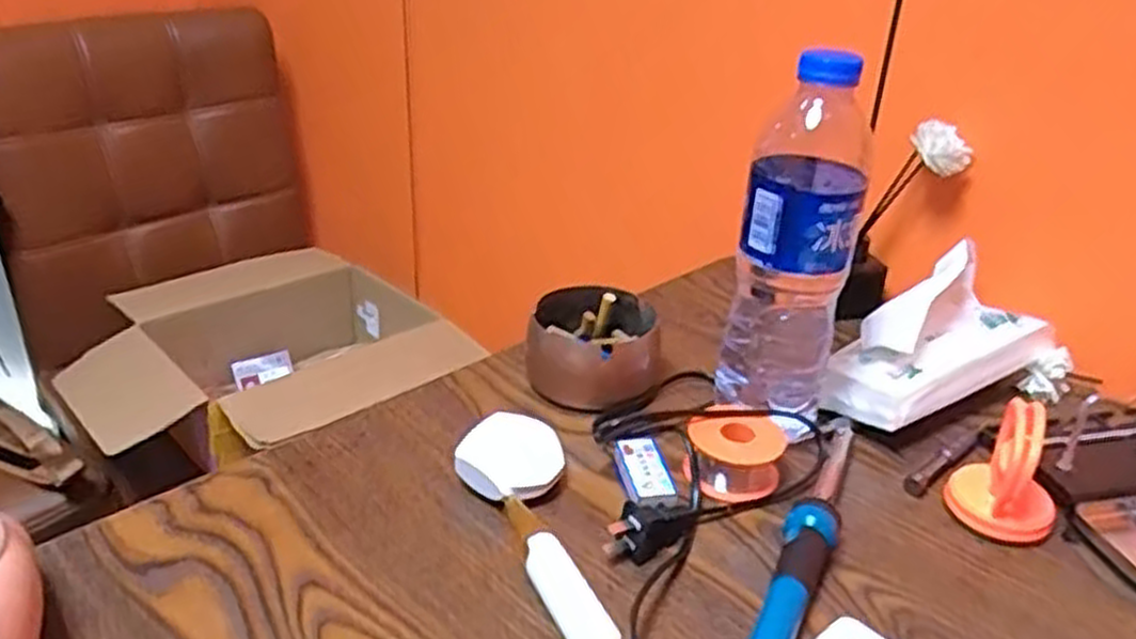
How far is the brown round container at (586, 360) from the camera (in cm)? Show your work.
Endpoints: (524, 350), (660, 350)
True size ≈ 8.9 cm
Size in pixels = 660 − 524 = 136 px
Focal length ≈ 860 px
Depth = focal length × true size / size in pixels = 860 × 8.9 / 136 = 56.3 cm
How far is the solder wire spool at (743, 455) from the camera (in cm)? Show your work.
Endpoints: (689, 440), (788, 440)
True size ≈ 5.7 cm
Size in pixels = 788 − 689 = 99 px
Depth = focal length × true size / size in pixels = 860 × 5.7 / 99 = 49.5 cm
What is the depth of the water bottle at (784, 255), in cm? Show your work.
Endpoints: (831, 48), (764, 407)
True size ≈ 20.5 cm
Size in pixels = √((831 − 764)² + (407 − 48)²) = 365 px
Depth = focal length × true size / size in pixels = 860 × 20.5 / 365 = 48.3 cm
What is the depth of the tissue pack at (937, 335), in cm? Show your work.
Endpoints: (819, 405), (974, 278)
True size ≈ 13.0 cm
Size in pixels = √((974 − 819)² + (405 − 278)²) = 200 px
Depth = focal length × true size / size in pixels = 860 × 13.0 / 200 = 55.9 cm
